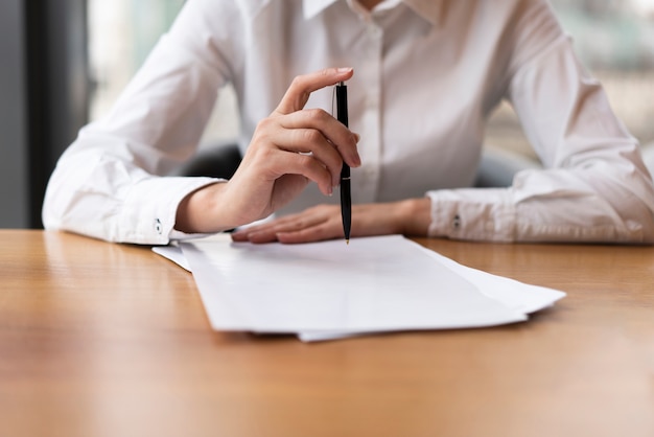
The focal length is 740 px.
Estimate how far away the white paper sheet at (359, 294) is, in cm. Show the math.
Edge pixels: (197, 289), (564, 294)
Real span ≈ 33.9 cm
Span in the image = √((564 − 197)² + (294 − 289)²) = 367 px
Depth = focal length × real span ÷ span in the image = 740 × 33.9 ÷ 367 = 68.4 cm
